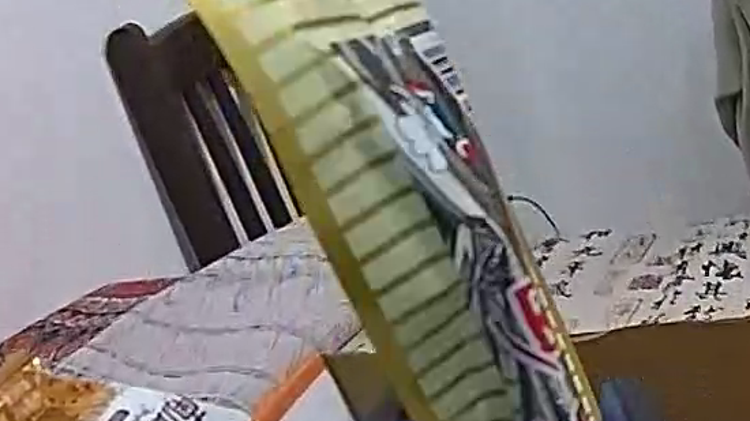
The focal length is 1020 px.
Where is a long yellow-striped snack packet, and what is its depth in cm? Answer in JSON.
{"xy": [379, 151], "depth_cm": 10.8}
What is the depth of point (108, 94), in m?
0.980
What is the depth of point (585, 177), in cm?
202.3
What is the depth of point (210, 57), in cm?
110.0
